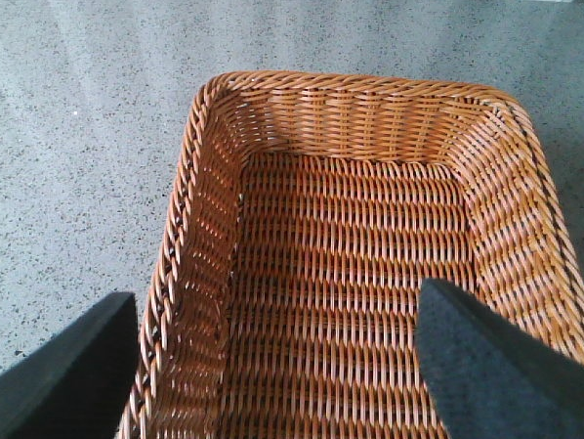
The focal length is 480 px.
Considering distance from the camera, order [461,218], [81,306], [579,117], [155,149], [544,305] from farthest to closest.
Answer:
[579,117] > [155,149] > [461,218] > [81,306] > [544,305]

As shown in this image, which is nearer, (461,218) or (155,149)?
(461,218)

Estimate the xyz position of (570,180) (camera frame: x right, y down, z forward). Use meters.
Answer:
(0.233, -0.033, 0.404)

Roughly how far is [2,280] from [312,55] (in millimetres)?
330

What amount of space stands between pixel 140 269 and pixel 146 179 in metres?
0.079

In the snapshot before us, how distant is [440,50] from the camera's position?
1.586 feet

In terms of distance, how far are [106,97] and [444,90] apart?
291 millimetres

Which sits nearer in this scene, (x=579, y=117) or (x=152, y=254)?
(x=152, y=254)

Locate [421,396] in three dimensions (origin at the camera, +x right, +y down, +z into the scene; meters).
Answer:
(0.078, 0.106, 0.297)

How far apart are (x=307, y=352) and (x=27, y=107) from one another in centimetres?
32.2

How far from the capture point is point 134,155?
1.298 feet

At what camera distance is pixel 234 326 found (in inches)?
12.43

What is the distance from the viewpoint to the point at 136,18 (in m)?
0.485

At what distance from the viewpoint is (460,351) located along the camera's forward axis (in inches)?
3.64

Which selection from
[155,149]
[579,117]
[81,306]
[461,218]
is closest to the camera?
[81,306]

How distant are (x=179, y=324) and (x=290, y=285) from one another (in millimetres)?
88

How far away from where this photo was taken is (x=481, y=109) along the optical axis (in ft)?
1.171

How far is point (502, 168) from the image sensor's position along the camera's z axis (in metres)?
0.342

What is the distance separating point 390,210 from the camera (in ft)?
1.187

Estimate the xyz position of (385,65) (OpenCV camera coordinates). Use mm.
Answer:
(92, -151, 467)

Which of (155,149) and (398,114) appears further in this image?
(155,149)

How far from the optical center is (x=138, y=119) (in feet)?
1.365

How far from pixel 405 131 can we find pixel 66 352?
0.330 metres
